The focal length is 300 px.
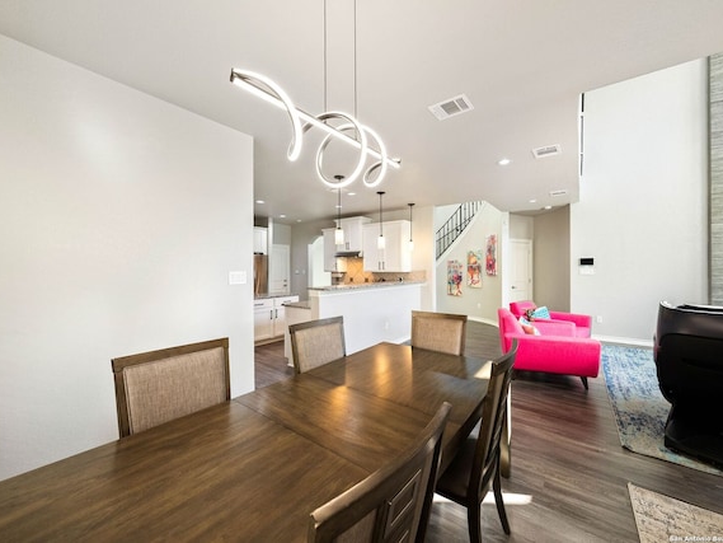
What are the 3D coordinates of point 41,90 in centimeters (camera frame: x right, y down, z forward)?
(-197, -111, 190)

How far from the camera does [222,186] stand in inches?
109

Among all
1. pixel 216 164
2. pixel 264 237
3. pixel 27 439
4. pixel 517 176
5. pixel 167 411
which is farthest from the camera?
pixel 264 237

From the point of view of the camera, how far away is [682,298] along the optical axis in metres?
4.92

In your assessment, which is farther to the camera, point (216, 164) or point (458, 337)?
point (216, 164)

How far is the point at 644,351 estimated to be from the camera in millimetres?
4637

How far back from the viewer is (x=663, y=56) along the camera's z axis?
174 centimetres

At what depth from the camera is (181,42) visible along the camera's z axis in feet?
5.78

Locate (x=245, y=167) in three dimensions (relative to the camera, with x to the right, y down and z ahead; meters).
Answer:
(-1.12, -1.02, 2.94)

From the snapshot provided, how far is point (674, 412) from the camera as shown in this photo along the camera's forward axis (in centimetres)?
245

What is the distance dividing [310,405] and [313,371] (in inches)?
17.6

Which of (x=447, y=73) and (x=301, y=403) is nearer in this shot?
(x=301, y=403)

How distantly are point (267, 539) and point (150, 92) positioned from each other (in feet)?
9.43

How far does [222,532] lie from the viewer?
2.39 ft

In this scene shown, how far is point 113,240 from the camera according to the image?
218 centimetres

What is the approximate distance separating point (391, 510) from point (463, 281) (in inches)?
310

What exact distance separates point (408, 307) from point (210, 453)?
492 centimetres

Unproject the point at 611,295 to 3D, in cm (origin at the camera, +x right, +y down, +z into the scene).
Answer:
(479, 46, 546)

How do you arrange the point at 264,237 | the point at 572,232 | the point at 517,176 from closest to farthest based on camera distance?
1. the point at 517,176
2. the point at 572,232
3. the point at 264,237

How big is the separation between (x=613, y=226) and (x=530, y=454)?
5.32m

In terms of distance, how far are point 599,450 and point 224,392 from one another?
2.73 metres

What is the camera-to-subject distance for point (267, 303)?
18.1 feet

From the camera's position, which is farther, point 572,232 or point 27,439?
point 572,232
